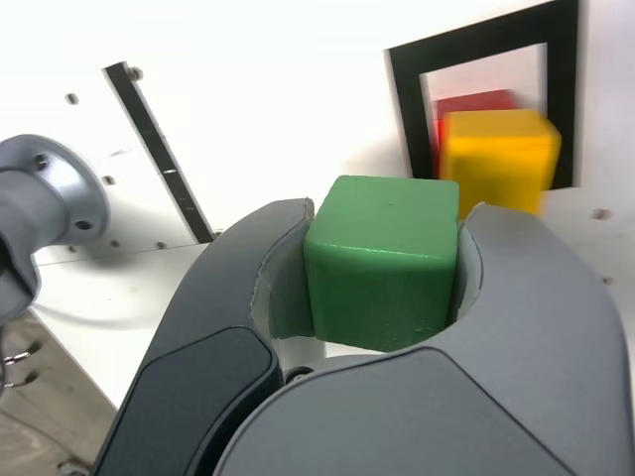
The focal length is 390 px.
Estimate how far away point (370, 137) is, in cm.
25.1
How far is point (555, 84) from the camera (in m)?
0.210
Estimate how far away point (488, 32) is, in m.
0.204
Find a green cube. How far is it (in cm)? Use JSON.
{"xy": [382, 263], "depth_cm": 9.6}
